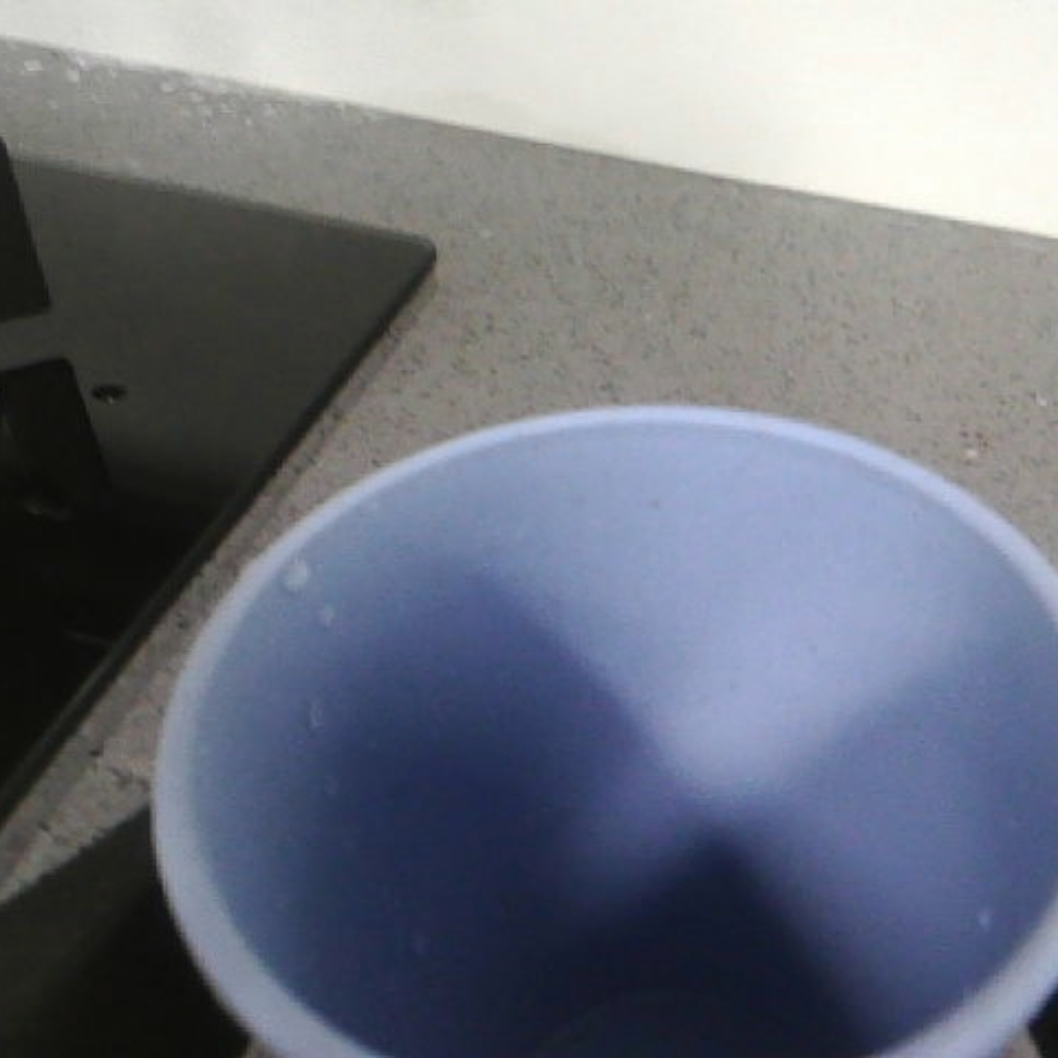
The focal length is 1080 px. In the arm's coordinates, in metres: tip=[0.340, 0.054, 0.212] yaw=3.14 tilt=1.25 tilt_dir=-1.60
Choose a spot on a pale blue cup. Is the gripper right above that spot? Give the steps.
Pale blue cup: pixel (642, 728)
Spot straight below the gripper: (636, 1007)
Error right in the picture ≈ -0.001 m
Error up in the picture ≈ 0.012 m
Picture right, in the arm's axes = (cos(yaw), sin(yaw)) = (cos(3.14), sin(3.14)) = (-1.000, 0.002)
Picture up, in the arm's axes = (-sin(yaw), cos(yaw)) = (-0.002, -1.000)
Move = error right × picture right + error up × picture up = -0.001 × (-1.000, 0.002) + 0.012 × (-0.002, -1.000) = (0.001, -0.012) m
New position = tip + move = (0.340, 0.054) + (0.001, -0.012) = (0.341, 0.042) m
Distance to move = √(0.001² + (-0.012)²) = 0.012 m
Lined up (within 0.02 m)? 0.012 < 0.02, so yes
